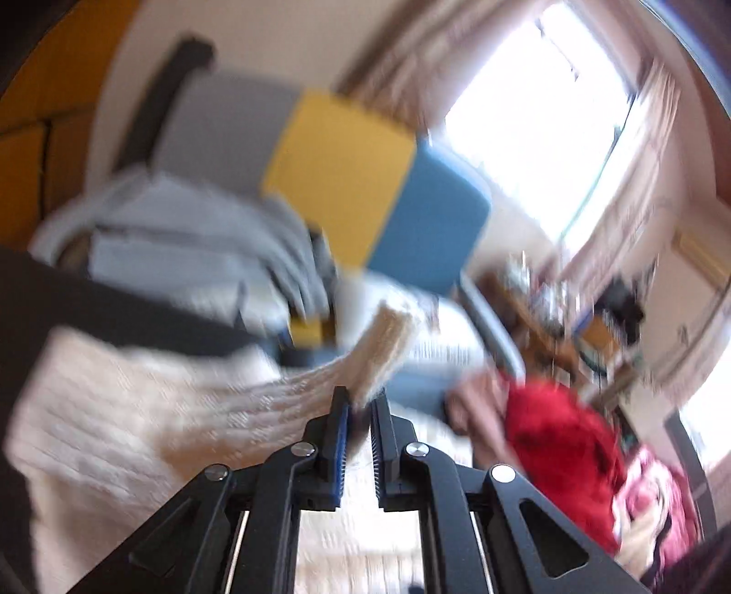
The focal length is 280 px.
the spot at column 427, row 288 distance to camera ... 38.3 inches.
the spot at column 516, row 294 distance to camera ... 48.3 inches.
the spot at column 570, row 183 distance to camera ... 44.5 inches.
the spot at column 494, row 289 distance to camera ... 51.6 inches.
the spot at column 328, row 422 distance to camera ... 3.5 inches.
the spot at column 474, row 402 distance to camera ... 15.2 inches.
